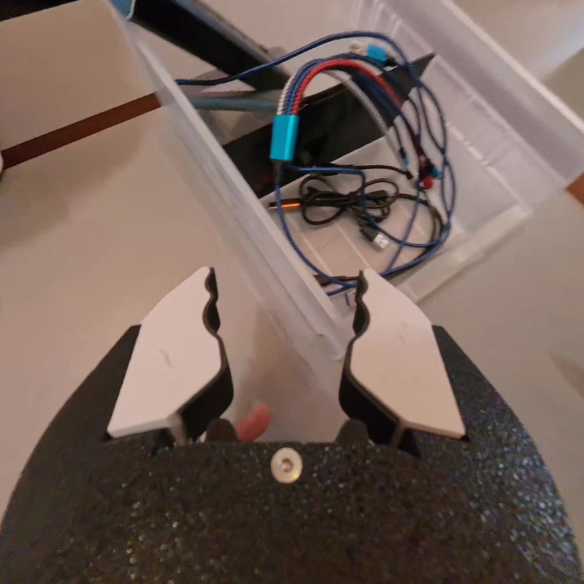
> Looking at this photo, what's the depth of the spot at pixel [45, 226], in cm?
Approx. 21.2 cm.
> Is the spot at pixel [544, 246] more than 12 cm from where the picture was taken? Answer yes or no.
Yes.
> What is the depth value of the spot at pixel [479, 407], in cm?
Approx. 6.4 cm.
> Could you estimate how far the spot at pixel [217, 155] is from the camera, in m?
Approx. 0.134 m.
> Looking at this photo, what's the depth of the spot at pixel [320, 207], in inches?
Approx. 9.7 in.
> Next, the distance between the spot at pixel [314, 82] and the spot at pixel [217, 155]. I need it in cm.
Approx. 13.9 cm.
